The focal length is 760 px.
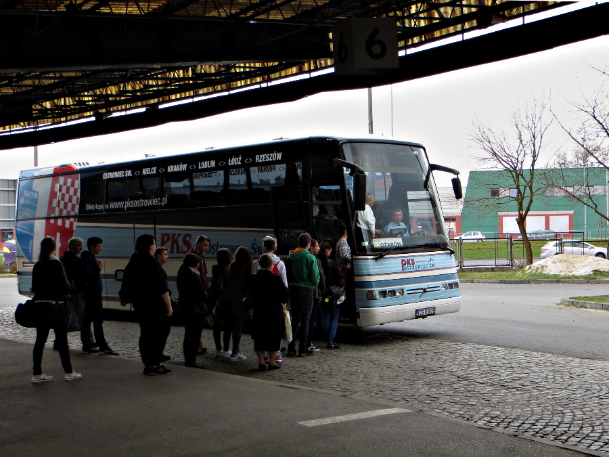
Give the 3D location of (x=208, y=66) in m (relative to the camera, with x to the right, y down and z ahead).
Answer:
(-2.81, -4.73, 22.02)

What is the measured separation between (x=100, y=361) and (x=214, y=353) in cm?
174

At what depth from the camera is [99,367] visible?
1022 cm

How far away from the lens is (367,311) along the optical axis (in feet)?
39.1

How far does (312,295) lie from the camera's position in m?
10.9

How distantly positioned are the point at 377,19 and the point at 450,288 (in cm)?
492

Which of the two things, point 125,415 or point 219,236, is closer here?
point 125,415

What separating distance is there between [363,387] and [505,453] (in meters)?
2.91

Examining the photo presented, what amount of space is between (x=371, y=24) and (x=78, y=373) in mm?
7744

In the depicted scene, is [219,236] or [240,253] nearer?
[240,253]

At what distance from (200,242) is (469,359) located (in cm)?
428

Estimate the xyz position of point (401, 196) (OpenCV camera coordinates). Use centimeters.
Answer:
(163, -54, 1272)

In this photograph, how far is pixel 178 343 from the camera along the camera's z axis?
12.9m

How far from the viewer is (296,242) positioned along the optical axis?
12.8 meters

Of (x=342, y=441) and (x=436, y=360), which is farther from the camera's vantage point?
(x=436, y=360)

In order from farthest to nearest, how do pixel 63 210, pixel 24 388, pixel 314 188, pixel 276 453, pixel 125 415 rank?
1. pixel 63 210
2. pixel 314 188
3. pixel 24 388
4. pixel 125 415
5. pixel 276 453

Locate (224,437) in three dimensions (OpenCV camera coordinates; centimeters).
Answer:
(-69, 179, 648)

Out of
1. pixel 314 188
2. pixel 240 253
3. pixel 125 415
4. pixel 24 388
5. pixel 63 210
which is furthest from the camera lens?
pixel 63 210

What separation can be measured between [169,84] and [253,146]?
9043mm

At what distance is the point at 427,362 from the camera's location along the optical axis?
1027 centimetres

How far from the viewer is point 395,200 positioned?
12.6m

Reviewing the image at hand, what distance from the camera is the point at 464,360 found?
10344 millimetres

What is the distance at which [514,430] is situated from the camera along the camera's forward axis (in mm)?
6633
